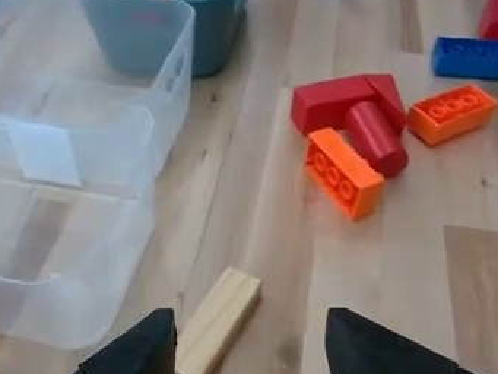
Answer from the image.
With y measured downward from the top of the image, whose center has the higher y number, the blue block at x=466, y=57 or the orange block at x=339, y=170? the orange block
To slide the orange block at x=339, y=170 horizontally in the image until it touches the blue block at x=466, y=57, which way does the orange block at x=339, y=170 move, left or right? right
Would pushing the orange block at x=339, y=170 toward the blue block at x=466, y=57 send it rightward in this image? yes
